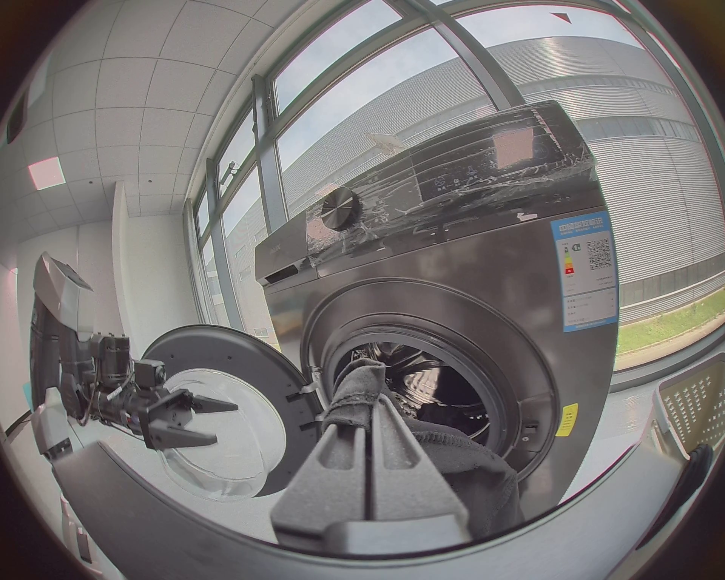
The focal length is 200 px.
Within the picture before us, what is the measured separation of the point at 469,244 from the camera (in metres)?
0.179

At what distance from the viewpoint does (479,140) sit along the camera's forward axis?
0.150 meters

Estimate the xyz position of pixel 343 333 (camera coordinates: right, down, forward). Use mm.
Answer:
(-30, 73, 315)

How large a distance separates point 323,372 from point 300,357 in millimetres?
62

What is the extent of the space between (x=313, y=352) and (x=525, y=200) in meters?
0.398

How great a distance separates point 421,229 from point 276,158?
168.1cm

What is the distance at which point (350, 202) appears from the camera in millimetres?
235

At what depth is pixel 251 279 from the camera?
6.069 feet

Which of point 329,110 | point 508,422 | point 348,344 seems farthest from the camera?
point 329,110

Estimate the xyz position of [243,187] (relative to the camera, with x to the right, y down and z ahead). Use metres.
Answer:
(-1.247, -1.065, 1.745)

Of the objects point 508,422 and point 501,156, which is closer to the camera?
point 501,156

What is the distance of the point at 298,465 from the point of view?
13.46 inches

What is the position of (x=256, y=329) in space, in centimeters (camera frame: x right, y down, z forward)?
(-116.4, 45.4, 199.6)

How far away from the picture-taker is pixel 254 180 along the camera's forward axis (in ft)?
5.213

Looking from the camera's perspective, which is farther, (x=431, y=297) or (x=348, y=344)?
(x=348, y=344)

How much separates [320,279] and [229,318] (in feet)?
8.057

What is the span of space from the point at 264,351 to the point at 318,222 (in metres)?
0.260

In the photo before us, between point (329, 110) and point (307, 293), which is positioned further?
point (329, 110)

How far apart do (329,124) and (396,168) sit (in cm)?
125.3

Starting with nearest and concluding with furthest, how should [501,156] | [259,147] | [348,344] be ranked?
[501,156], [348,344], [259,147]

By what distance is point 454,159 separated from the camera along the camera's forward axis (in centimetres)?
16.8

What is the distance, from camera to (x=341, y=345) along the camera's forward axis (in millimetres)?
320

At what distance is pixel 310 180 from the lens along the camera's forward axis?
1.182 metres
